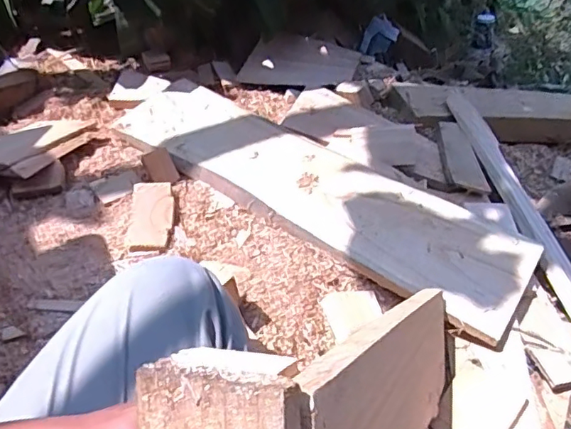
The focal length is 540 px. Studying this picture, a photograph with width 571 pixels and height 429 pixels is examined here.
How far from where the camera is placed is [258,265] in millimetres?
715

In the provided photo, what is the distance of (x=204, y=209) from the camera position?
0.783 metres

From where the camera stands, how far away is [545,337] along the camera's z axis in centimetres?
68.9

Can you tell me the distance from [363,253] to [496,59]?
73.0 centimetres

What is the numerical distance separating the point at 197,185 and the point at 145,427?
54.2 cm

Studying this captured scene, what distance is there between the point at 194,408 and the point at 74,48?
40.53 inches

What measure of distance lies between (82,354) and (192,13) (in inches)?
31.71

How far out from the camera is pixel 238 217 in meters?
0.775

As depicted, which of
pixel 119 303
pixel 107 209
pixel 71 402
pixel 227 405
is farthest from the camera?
pixel 107 209

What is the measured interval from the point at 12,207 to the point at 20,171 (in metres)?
0.056

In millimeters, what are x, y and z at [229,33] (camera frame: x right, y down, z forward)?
(-111, -361, 1069)

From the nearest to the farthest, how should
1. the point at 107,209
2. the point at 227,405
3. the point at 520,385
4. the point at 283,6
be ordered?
the point at 227,405
the point at 520,385
the point at 107,209
the point at 283,6

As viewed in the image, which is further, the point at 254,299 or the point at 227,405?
the point at 254,299

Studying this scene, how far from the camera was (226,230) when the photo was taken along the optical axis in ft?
2.471

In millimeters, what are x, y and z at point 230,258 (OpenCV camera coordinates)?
(-73, 58, 711)

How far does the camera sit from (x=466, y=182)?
0.838m

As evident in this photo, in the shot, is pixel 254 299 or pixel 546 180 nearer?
pixel 254 299

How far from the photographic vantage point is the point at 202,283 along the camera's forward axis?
1.475 feet

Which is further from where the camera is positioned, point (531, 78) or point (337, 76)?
point (531, 78)

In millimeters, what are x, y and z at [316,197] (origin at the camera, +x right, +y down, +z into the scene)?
(45, -24, 784)

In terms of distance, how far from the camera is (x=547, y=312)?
0.717 metres

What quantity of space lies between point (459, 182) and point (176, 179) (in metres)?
0.439

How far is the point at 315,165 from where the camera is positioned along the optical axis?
821mm
